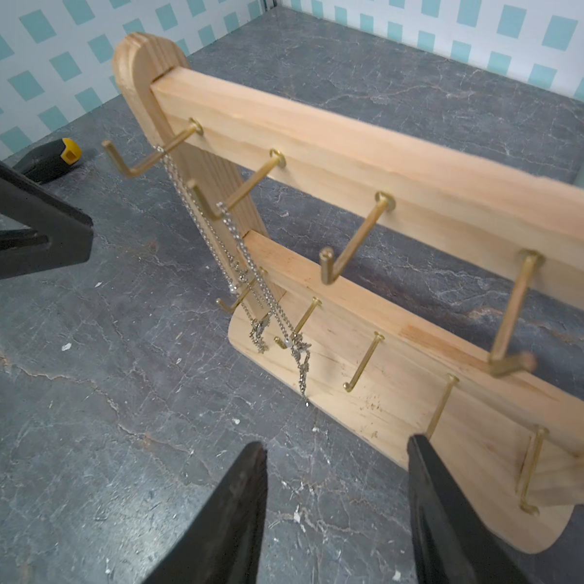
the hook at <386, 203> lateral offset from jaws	Right: 1.5 cm
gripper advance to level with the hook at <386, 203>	3.7 cm
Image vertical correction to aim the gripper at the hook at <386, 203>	Up
